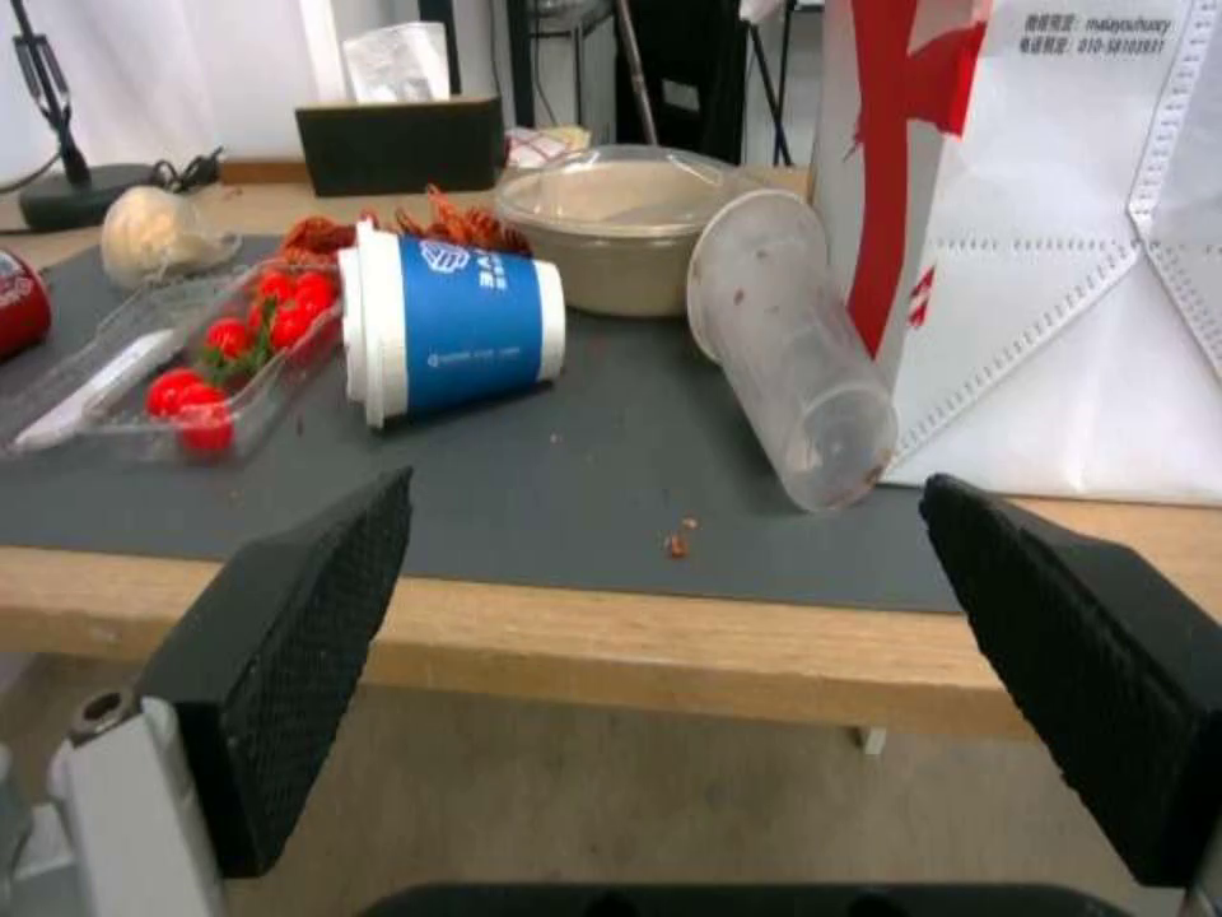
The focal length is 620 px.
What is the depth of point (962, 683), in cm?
23.1
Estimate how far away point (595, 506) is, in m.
0.32
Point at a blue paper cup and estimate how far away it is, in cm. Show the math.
Location: (452, 326)
Edges: (344, 327), (564, 312)
Size in the image = √((564 - 344)² + (327 - 312)²) = 221 px
Physical size ≈ 12.5 cm
Depth = focal length · physical size / size in the image = 620 · 12.5 / 221 = 35.1 cm
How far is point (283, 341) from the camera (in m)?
0.43
